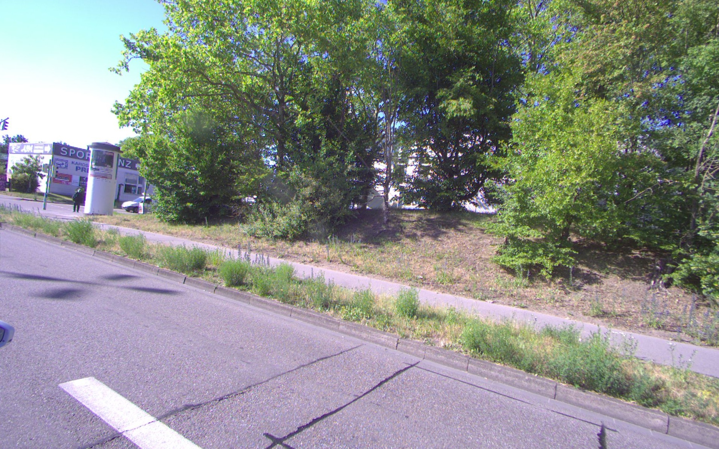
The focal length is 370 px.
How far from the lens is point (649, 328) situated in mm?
7265

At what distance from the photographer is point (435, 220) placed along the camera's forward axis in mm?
14370

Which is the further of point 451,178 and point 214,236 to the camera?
point 451,178

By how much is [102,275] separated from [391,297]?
597cm

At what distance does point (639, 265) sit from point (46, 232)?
17649 mm

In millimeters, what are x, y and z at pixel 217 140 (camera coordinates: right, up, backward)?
(-7381, 4690, -19031)

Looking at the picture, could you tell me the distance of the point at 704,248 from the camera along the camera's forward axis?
8472 mm

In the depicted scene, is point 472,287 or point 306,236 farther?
point 306,236

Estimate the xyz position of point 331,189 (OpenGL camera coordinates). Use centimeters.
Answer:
(-118, 172, -1459)

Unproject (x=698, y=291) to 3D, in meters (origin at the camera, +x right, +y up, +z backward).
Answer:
(7.54, -1.23, -8.27)

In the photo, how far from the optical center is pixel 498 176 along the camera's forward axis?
46.2ft

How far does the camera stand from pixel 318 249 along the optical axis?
12908 mm

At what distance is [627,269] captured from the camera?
9616 mm

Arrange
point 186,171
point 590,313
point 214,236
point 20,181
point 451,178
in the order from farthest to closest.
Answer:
1. point 20,181
2. point 186,171
3. point 451,178
4. point 214,236
5. point 590,313

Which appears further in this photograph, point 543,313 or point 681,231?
point 681,231

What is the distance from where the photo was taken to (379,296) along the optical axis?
7473 millimetres

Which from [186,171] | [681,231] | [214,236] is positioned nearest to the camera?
[681,231]

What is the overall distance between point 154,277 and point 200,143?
33.1 feet

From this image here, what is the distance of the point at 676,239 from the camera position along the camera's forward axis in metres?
8.82

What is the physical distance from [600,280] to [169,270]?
10.5m

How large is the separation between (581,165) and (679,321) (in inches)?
143

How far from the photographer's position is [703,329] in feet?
23.2

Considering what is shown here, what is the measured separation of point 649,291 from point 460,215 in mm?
6815
